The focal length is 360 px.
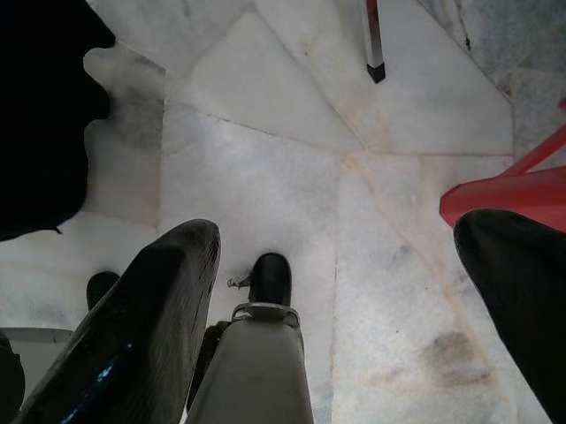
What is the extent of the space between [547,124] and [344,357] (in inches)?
21.64

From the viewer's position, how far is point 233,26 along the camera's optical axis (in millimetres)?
615

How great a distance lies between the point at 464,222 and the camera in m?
0.096

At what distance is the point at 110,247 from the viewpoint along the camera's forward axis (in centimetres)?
60.8

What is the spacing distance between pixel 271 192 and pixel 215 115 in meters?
0.165

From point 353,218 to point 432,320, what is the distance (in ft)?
0.745

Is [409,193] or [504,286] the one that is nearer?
[504,286]

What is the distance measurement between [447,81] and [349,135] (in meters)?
0.197

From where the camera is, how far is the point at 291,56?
618 mm

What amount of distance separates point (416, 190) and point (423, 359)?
0.978ft

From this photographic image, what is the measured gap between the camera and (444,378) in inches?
24.66

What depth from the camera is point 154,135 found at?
24.20 inches

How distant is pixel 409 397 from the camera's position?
0.626 meters

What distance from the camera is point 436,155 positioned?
2.038ft

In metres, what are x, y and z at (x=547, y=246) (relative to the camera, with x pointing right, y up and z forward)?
(0.052, -0.008, 0.070)

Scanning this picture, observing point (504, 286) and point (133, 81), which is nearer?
point (504, 286)

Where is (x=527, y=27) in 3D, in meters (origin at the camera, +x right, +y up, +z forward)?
(0.427, 0.317, 0.621)

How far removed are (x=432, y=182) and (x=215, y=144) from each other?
15.12 inches

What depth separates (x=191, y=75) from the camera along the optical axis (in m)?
0.615

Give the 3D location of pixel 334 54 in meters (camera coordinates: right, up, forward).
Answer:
(0.088, 0.268, 0.618)
